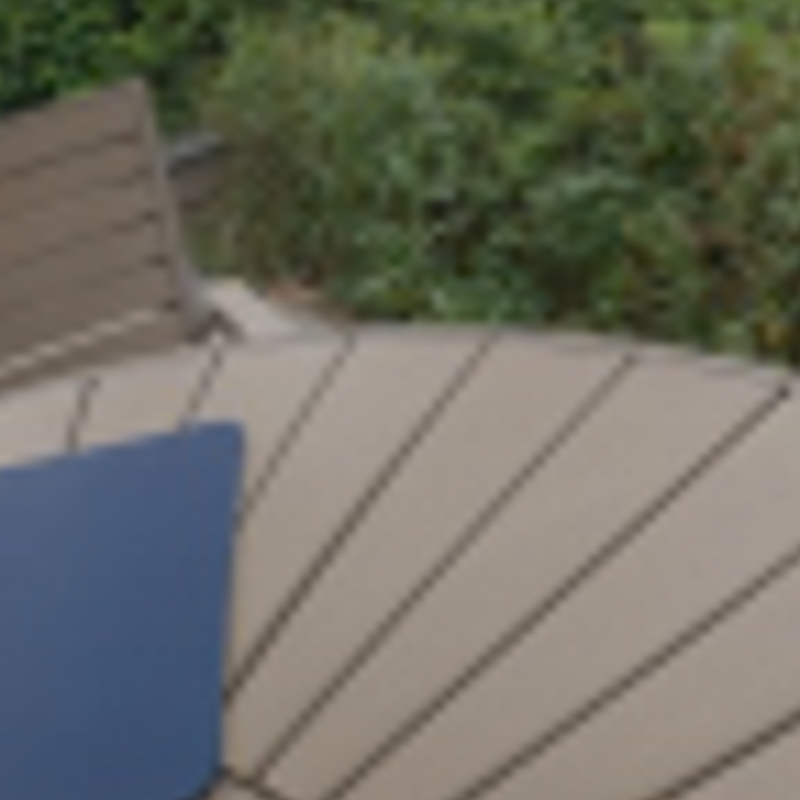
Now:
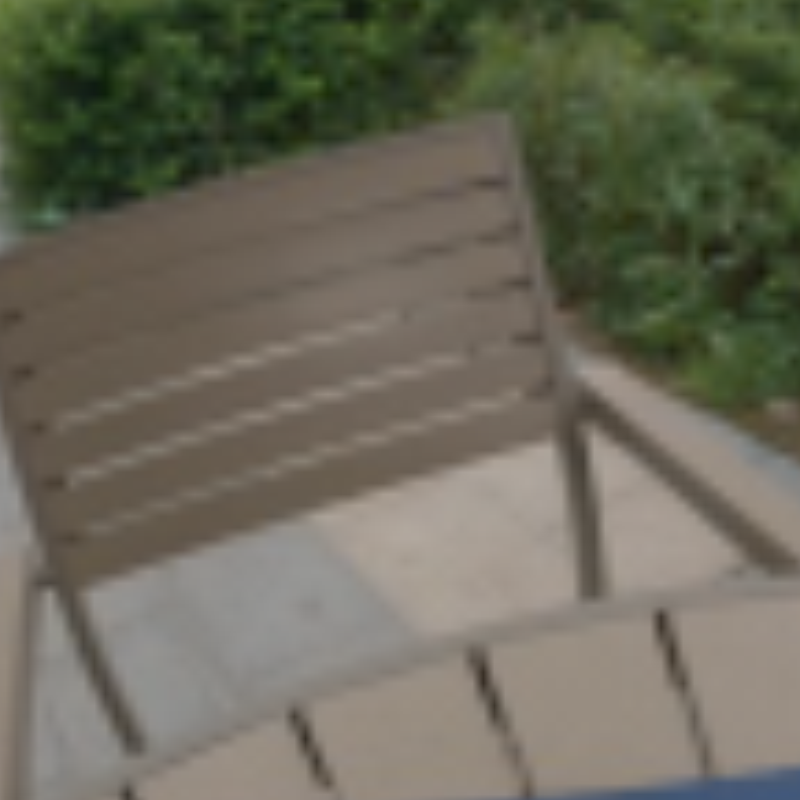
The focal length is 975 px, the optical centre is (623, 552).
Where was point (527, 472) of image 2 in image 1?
hidden
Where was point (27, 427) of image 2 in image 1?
out of view
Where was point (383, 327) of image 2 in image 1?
[37, 264]
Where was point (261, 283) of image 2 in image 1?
out of view
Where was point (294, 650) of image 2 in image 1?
hidden
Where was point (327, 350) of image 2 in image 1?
out of view
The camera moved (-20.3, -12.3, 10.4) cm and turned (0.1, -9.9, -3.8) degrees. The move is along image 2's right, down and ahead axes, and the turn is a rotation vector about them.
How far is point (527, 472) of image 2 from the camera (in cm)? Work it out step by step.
In image 1: hidden, so can't triangulate
Depth ≈ 191.1 cm
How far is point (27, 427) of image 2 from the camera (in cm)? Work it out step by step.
In image 1: out of view, so can't triangulate
Depth ≈ 63.9 cm
